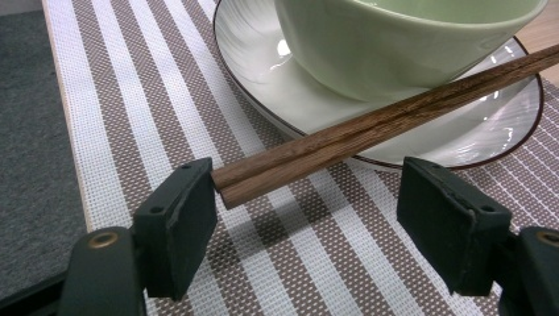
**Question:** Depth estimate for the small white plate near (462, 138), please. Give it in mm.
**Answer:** That's 148 mm.

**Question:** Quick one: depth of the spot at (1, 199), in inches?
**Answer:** Around 30 in.

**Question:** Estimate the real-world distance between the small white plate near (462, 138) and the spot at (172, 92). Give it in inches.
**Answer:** They're about 6 in apart.

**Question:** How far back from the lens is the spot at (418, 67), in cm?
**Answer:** It's roughly 11 cm from the lens.

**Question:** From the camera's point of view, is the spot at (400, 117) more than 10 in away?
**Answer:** no

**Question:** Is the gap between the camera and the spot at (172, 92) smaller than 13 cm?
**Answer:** no

